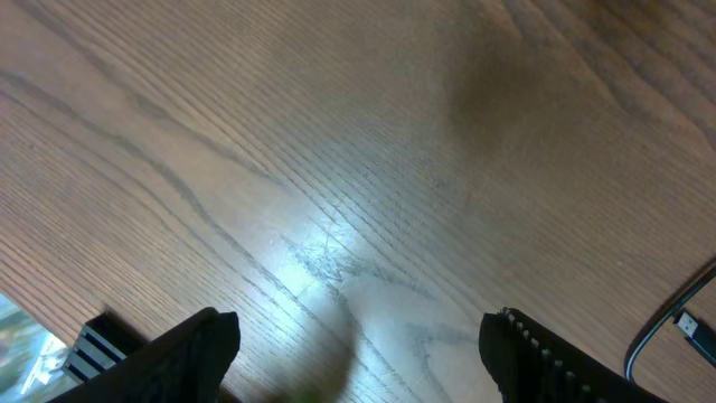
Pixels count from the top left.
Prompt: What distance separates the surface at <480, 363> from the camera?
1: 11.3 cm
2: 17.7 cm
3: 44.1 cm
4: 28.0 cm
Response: 4

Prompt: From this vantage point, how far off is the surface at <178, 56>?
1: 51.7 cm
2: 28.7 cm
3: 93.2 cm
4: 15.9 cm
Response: 2

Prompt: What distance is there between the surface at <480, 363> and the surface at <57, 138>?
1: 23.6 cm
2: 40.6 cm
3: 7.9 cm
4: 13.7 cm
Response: 2

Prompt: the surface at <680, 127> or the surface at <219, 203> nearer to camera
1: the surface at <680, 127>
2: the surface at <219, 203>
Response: 1

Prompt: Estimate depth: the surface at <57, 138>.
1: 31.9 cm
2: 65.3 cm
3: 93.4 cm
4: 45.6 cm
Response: 1

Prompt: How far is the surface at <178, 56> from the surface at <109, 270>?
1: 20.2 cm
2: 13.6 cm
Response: 1

